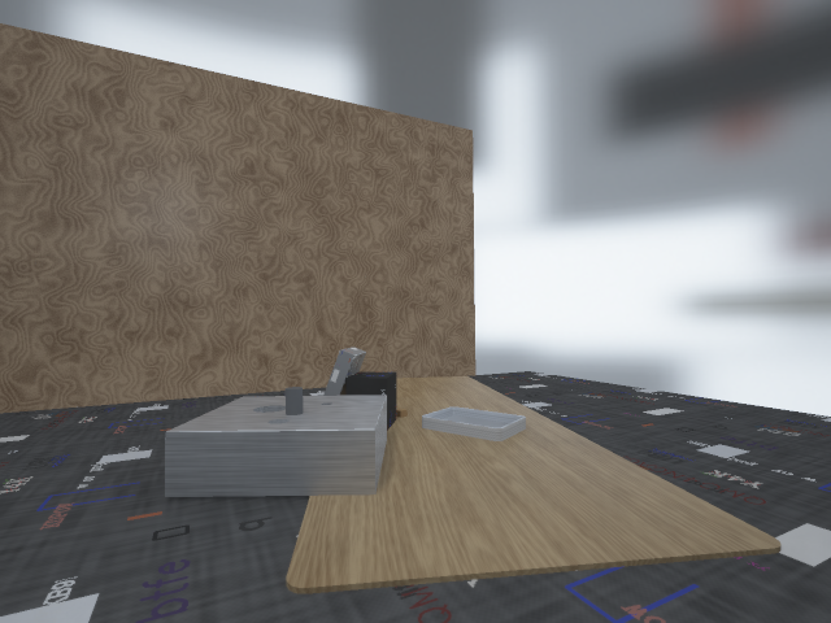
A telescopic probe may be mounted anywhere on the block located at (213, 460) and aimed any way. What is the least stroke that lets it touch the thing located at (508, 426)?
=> 1.9 inches.
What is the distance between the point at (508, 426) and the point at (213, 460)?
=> 8.7 inches.
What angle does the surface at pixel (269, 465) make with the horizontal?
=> 90°.
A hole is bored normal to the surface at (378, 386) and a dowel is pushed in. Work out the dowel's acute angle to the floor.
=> 0°.
